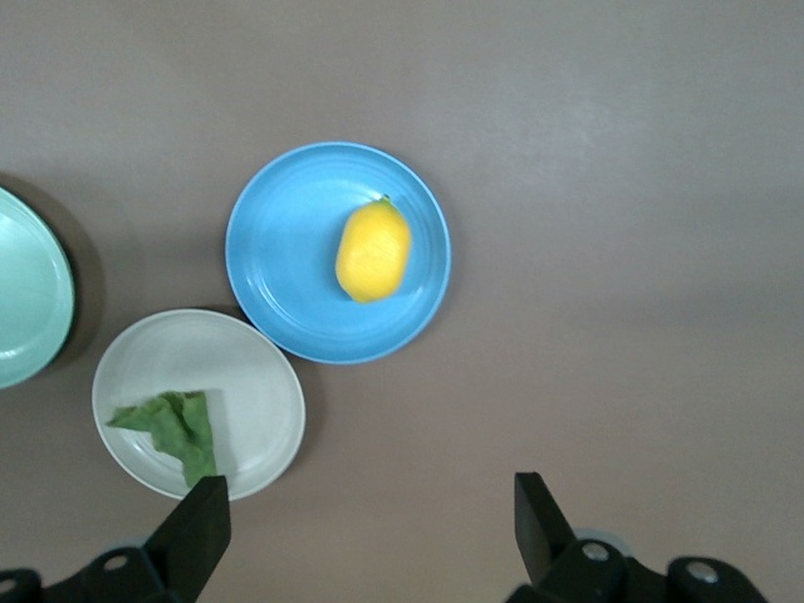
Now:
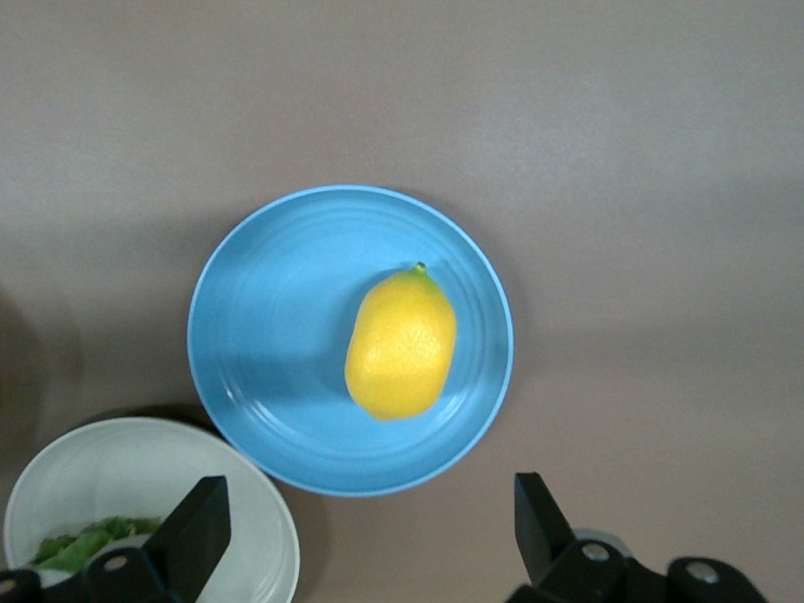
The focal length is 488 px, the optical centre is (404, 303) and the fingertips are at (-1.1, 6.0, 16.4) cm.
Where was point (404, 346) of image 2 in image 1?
[376, 246]
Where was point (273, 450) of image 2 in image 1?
[283, 328]
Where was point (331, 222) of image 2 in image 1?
[325, 170]
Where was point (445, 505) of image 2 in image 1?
[407, 375]
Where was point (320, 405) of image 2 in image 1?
[317, 294]
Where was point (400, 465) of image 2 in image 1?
[374, 339]
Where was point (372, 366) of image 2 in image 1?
[354, 260]
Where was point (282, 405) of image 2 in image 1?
[290, 294]
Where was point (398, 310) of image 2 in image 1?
[371, 222]
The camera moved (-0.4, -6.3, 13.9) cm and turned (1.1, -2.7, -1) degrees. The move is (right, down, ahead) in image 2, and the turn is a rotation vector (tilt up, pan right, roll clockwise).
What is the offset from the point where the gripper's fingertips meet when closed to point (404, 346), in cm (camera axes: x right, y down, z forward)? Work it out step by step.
Match in image 1: (376, 246)
Lens distortion: small
With the camera's turn undone = (376, 246) rotated by (-1.1, 2.7, 1) degrees = (400, 255)
Shift in y = 255 - 346 = -91 px
Pixels from centre = 255 - 303 = -48 px
Depth = (focal length * move down - pixels from centre * move ahead) / shift = (488 * (-6.3) - (-48) * 13.9) / (-91) = (-3074.4 - (-667.2)) / (-91) = -2407.2 / (-91) = 26.5 cm
Right of the camera = (x - centre x) * depth / focal length = (404 - 404) * 26.5 / 488 = 0.0 cm
Down from the camera = (y - centre y) * depth / focal length = (346 - 303) * 26.5 / 488 = 2.3 cm
From the fingertips = (right, down, depth) - fingertips = (0.0, 2.3, 26.5) - (-1.1, 6.0, 16.4) = (1.1, -3.7, 10.1) cm
Between the fingers? no
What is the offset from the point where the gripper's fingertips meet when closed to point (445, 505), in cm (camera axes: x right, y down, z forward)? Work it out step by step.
Match in image 1: (407, 375)
Lens distortion: small
With the camera's turn undone = (407, 375) rotated by (-1.1, 2.7, 1) degrees = (429, 385)
Shift in y = 385 - 505 = -120 px
Pixels from centre = 385 - 303 = 82 px
Depth = (focal length * move down - pixels from centre * move ahead) / shift = (488 * (-6.3) - 82 * 13.9) / (-120) = (-3074.4 - 1139.8) / (-120) = -4214.2 / (-120) = 35.1 cm
Right of the camera = (x - centre x) * depth / focal length = (445 - 404) * 35.1 / 488 = 2.9 cm
Down from the camera = (y - centre y) * depth / focal length = (505 - 303) * 35.1 / 488 = 14.5 cm
From the fingertips = (right, down, depth) - fingertips = (2.9, 14.5, 35.1) - (-1.1, 6.0, 16.4) = (4.0, 8.5, 18.7) cm
Between the fingers? no
